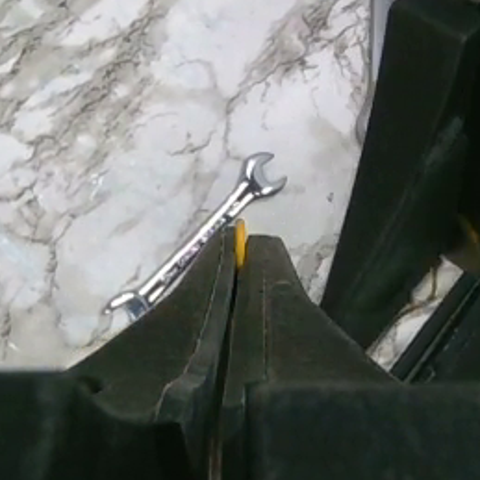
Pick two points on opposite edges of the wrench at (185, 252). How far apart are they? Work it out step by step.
Actual size ~ 12.2 cm
Opposite edges: (127, 311), (264, 173)
Apparent size = sqrt((264 - 127)**2 + (311 - 173)**2) = 194 px
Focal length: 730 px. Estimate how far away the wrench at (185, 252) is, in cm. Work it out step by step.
Depth = focal length * actual size / apparent size = 730 * 12.2 / 194 = 45.9 cm
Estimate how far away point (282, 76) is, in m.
0.498
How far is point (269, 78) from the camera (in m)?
0.493
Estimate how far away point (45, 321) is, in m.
0.390
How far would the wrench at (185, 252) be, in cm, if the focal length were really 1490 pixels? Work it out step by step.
Depth = focal length * actual size / apparent size = 1490 * 12.2 / 194 = 93.7 cm
